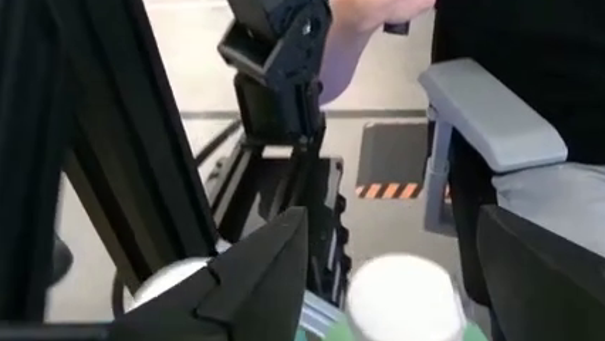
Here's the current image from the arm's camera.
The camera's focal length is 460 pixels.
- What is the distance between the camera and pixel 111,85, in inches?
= 5.6
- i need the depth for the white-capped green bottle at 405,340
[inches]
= 3.9
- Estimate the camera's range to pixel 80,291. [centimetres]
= 34.4
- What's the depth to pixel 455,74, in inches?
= 23.5
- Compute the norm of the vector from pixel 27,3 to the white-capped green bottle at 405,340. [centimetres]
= 11.3
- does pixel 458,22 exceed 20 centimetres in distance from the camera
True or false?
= true
